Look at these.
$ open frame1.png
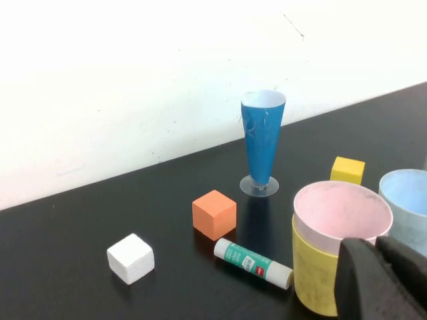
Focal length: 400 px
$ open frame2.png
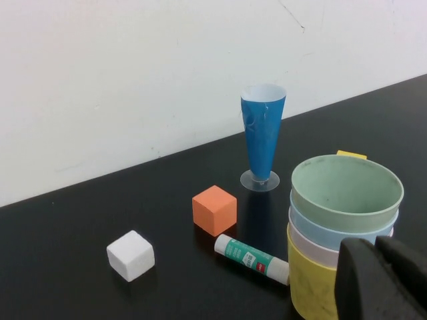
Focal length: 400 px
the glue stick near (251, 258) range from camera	0.397 metres
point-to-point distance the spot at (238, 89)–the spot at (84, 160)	0.263 metres
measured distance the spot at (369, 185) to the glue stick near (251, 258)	0.136 metres
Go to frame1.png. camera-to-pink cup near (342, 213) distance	0.364 metres
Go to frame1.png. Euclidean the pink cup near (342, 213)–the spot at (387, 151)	0.326 metres
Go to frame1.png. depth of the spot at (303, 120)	0.760 metres
